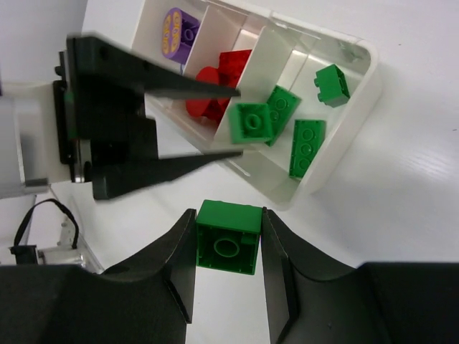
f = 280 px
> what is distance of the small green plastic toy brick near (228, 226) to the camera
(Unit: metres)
About 0.133 metres from the camera.
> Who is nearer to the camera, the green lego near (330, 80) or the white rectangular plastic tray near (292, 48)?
The green lego.
